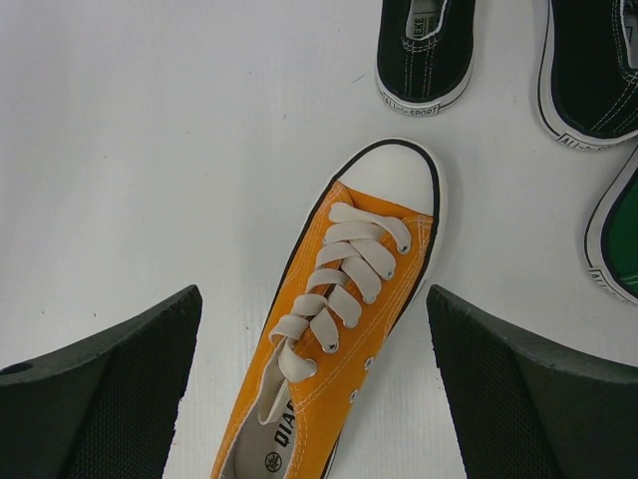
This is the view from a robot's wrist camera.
The lateral shift required before the jaws line up with the black canvas sneaker at 426,37 is 60 millimetres right.
The along-axis distance from the fingertips to the orange shoe at 369,243 works out to 57 millimetres.
The lateral correction needed for the green shoe at 612,229 is to the right.
The remaining forward travel before the fingers are even with the green shoe at 612,229 is 54 millimetres.
Along the tool axis, the black canvas sneaker at 426,37 sits beyond the tool tip by 130 millimetres.
The left-right offset of the orange shoe at 369,243 with respect to the end effector is 31 millimetres right.
